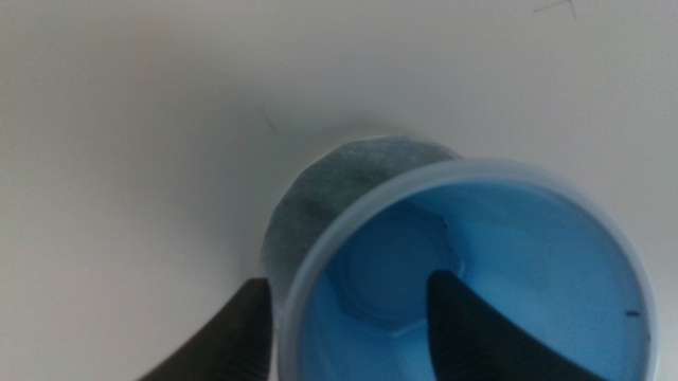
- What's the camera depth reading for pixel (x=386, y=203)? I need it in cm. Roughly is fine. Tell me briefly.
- Maybe 17 cm.
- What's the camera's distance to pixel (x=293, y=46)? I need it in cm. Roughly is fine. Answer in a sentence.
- That's 17 cm.
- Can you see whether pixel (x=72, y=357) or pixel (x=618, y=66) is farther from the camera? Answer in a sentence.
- Pixel (x=618, y=66), it's more distant.
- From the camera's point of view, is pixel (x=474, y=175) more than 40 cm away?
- no
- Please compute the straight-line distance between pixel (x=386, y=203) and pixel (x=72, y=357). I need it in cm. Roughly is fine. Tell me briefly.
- approx 12 cm
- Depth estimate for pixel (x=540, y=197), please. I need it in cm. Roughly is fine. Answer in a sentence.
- The depth is 18 cm.
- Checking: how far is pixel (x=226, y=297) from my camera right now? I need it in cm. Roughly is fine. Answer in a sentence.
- It's about 17 cm away.
